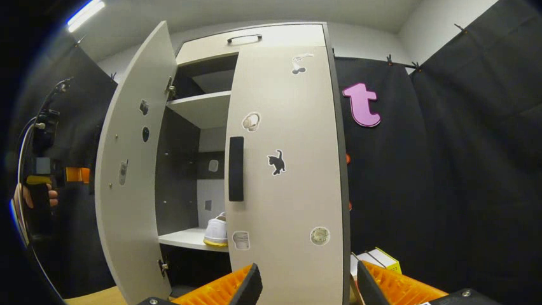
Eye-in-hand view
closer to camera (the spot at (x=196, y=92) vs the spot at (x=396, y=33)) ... spot at (x=196, y=92)
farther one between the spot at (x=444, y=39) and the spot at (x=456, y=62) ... spot at (x=444, y=39)
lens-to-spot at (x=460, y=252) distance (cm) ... 46.5
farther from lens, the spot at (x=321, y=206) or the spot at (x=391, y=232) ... spot at (x=391, y=232)
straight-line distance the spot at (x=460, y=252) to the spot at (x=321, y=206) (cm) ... 76.5
